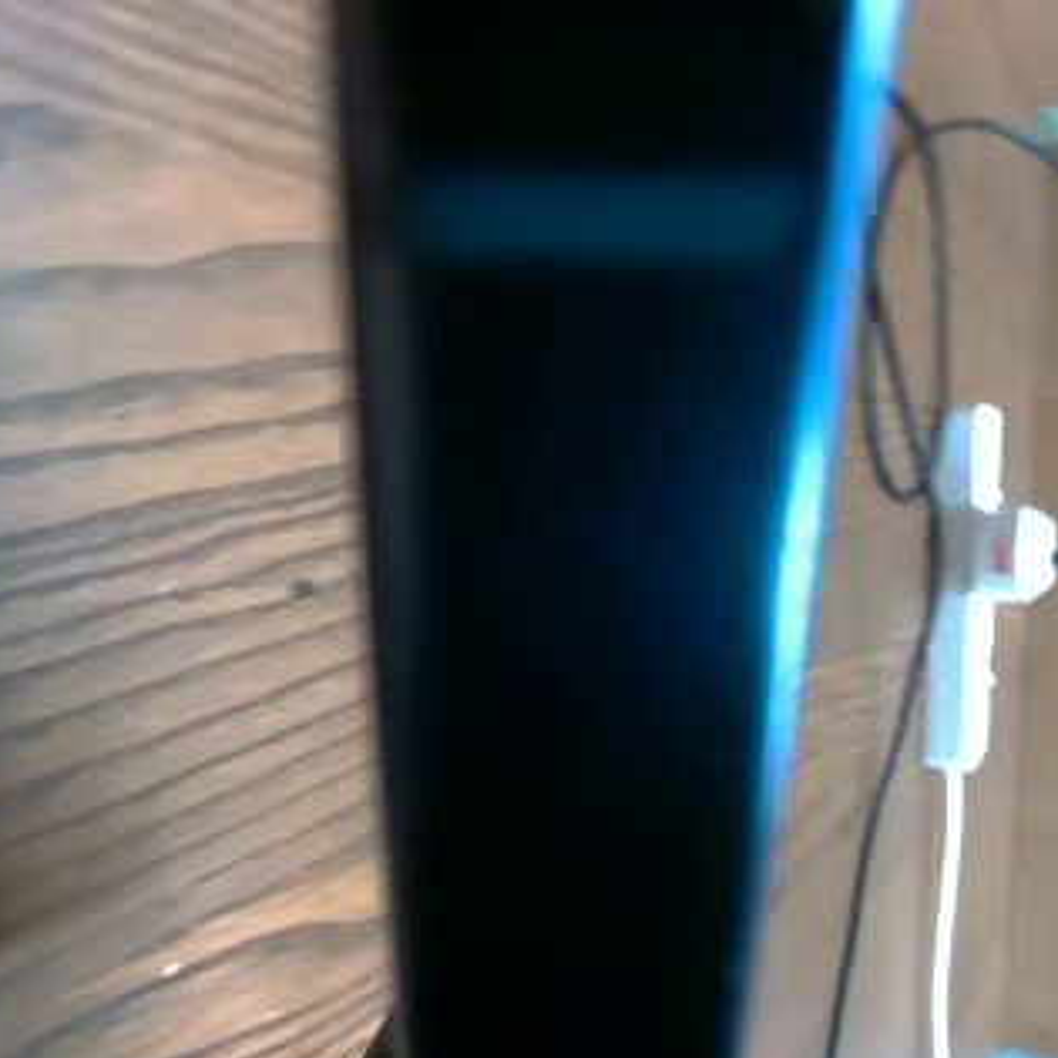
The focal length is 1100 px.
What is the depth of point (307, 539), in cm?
18.5
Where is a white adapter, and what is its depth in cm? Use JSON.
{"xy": [999, 535], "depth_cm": 58.4}
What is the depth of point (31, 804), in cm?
14.4
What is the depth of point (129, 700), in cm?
15.7
